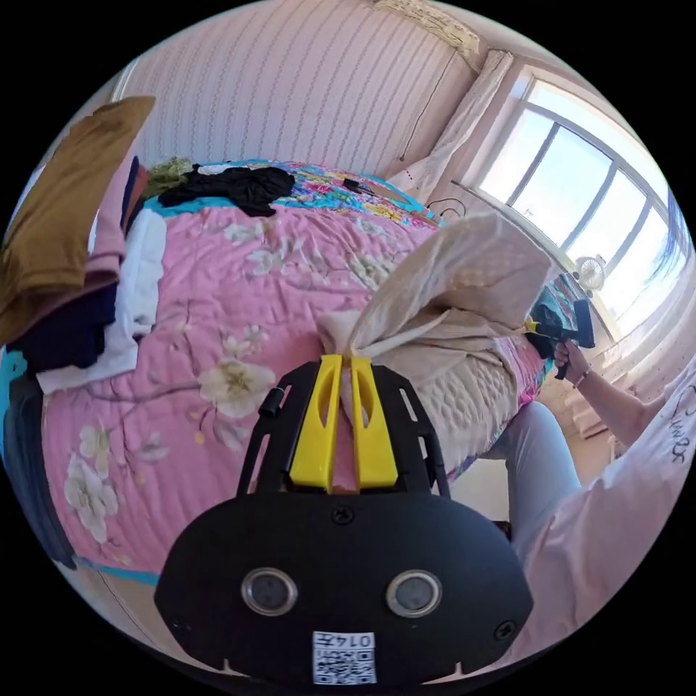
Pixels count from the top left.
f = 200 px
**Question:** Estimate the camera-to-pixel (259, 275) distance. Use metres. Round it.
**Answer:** 0.40 meters.

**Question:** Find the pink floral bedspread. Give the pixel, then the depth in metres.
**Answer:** (217, 304), 0.32 meters

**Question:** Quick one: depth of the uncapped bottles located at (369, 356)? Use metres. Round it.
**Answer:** The camera can't see the uncapped bottles from here.

